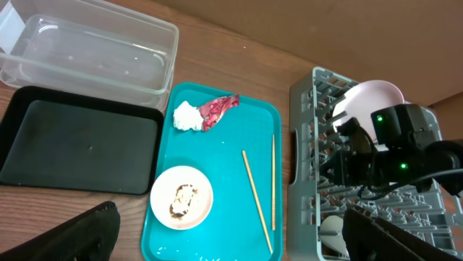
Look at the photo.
Query: What's the horizontal offset of the white bowl at [181, 175] from the tool tip in this view? No need to be exact.
Result: left: 4 in
Query: How far in front of the end effector tip, along its axis, is the white bowl at [181, 175]? No need to be exact.
Result: 13 in
